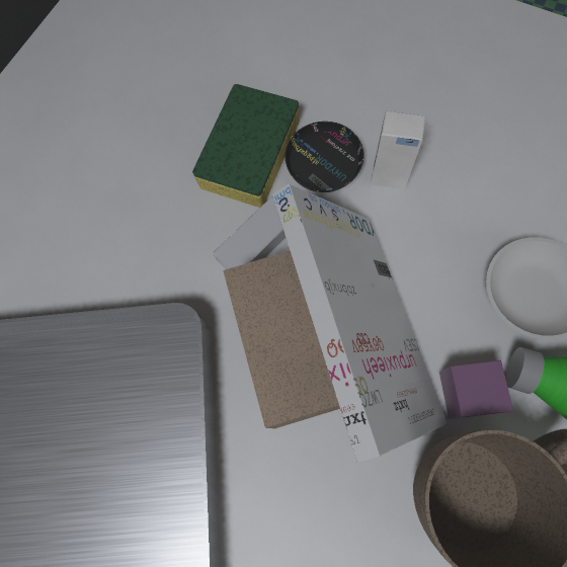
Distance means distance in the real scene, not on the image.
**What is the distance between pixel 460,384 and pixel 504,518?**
99 millimeters.

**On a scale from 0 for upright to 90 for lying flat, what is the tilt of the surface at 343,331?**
35 degrees.

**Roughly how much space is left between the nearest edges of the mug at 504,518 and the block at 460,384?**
10 millimeters.

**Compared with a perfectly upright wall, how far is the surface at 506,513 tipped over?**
90 degrees.

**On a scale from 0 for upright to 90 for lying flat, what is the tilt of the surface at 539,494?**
6 degrees.

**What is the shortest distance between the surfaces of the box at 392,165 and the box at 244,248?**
74 millimeters.

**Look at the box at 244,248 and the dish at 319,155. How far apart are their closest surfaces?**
27 millimeters.

